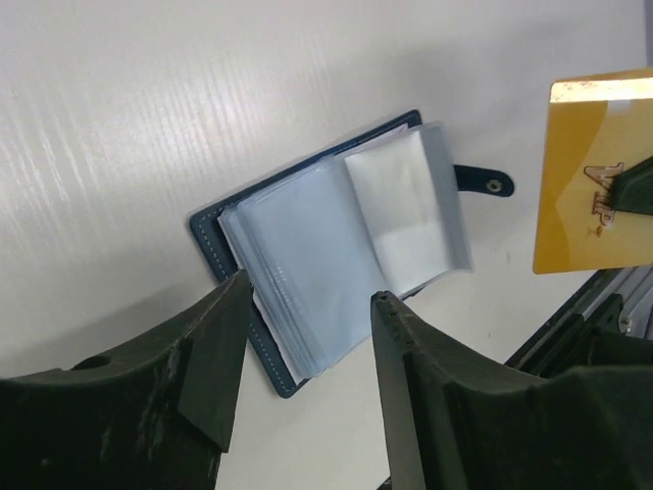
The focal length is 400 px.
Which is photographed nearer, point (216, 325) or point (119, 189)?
point (216, 325)

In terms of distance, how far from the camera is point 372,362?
0.246 metres

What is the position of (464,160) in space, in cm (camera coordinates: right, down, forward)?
(9.9, -6.5, 29.2)

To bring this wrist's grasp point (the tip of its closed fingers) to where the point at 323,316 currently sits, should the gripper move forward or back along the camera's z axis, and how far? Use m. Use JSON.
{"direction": "forward", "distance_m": 0.057}

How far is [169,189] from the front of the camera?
16.9 cm

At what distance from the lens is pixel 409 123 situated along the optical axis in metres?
0.248

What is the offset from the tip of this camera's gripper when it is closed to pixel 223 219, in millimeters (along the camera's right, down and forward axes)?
(-40, -32, 26)

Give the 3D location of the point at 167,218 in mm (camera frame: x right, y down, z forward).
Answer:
(-68, -13, 169)

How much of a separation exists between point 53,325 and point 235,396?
74mm

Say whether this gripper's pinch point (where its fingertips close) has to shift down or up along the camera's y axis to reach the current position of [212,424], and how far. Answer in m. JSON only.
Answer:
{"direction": "down", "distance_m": 0.029}

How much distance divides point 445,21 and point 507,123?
0.329 ft

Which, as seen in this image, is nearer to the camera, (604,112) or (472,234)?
(604,112)

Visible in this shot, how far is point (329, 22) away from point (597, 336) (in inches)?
16.51

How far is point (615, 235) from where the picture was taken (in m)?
0.171

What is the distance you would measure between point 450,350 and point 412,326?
0.053ft

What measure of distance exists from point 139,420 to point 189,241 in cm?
11.7

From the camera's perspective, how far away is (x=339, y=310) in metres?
0.211

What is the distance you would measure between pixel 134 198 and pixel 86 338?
58mm

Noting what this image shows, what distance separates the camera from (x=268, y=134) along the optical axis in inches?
7.70

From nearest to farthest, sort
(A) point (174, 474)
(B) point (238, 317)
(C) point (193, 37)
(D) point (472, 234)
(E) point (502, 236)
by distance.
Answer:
(A) point (174, 474) < (B) point (238, 317) < (C) point (193, 37) < (D) point (472, 234) < (E) point (502, 236)

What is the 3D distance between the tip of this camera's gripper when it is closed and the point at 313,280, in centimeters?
5.3

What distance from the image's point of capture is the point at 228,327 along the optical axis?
124mm

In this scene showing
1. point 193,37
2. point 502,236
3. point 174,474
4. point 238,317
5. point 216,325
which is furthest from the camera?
point 502,236

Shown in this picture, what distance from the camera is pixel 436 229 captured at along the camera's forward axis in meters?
0.240

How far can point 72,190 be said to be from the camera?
0.148 m

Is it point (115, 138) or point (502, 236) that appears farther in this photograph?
point (502, 236)

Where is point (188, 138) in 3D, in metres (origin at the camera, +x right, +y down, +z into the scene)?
(-0.061, -0.048, 0.172)
